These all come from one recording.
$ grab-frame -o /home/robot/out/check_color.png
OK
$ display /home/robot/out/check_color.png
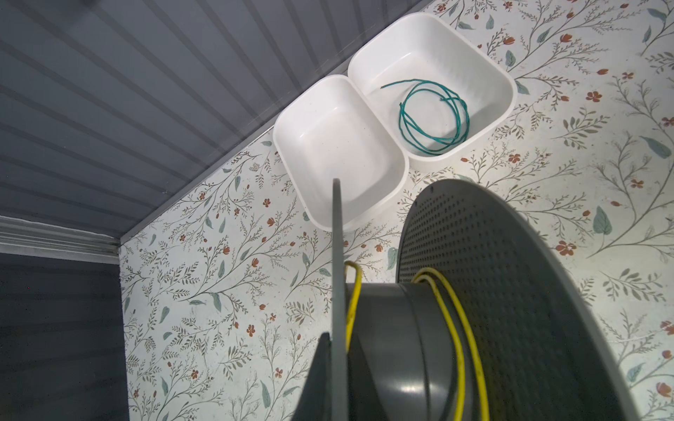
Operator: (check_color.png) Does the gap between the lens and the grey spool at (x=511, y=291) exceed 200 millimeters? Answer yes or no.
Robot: No
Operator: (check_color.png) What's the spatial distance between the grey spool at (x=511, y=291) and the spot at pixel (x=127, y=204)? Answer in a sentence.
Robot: Taking depth into account, the grey spool at (x=511, y=291) and the spot at pixel (x=127, y=204) are 724 millimeters apart.
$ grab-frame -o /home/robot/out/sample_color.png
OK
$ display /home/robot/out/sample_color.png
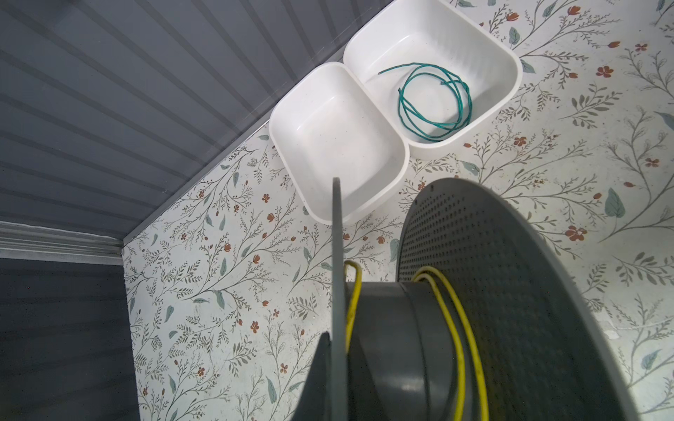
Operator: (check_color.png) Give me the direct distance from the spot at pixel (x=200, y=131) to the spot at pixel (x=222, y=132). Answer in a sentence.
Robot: The distance from the spot at pixel (x=200, y=131) to the spot at pixel (x=222, y=132) is 42 millimeters.
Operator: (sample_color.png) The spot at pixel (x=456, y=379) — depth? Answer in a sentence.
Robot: The distance between the lens and the spot at pixel (x=456, y=379) is 105 millimeters.
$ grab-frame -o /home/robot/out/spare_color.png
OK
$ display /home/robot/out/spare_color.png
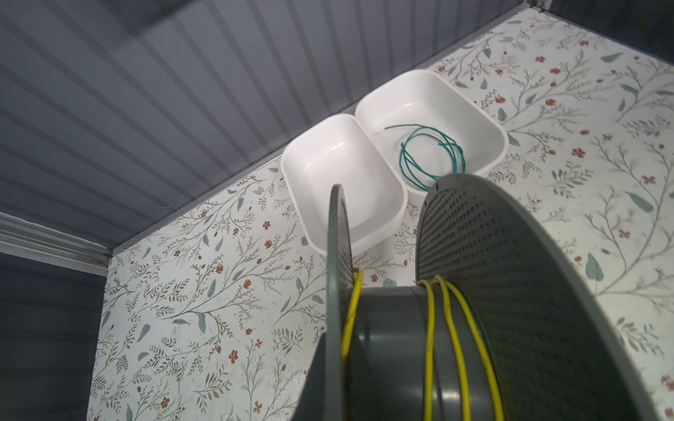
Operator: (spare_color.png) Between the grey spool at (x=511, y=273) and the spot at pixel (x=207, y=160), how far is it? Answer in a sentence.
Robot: The spot at pixel (x=207, y=160) and the grey spool at (x=511, y=273) sit about 589 millimeters from each other.
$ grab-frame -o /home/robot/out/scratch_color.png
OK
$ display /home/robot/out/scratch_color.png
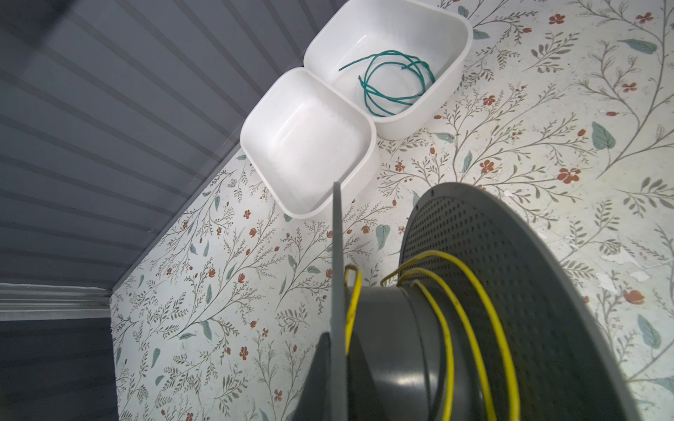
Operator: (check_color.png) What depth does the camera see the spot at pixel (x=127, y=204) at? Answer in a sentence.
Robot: The spot at pixel (x=127, y=204) lies at roughly 552 millimeters from the camera.
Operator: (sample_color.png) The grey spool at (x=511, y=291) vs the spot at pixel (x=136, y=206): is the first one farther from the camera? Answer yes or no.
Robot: No
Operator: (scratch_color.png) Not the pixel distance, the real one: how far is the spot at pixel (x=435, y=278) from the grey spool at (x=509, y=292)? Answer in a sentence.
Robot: The distance from the spot at pixel (x=435, y=278) to the grey spool at (x=509, y=292) is 49 millimeters.
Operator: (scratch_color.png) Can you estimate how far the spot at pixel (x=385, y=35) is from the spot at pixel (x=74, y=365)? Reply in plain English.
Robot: Straight-line distance, the spot at pixel (x=74, y=365) to the spot at pixel (x=385, y=35): 837 millimeters.
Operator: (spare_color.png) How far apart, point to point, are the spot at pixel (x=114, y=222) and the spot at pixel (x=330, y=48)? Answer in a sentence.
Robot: Measured in 3D, the distance from the spot at pixel (x=114, y=222) to the spot at pixel (x=330, y=48) is 611 millimeters.
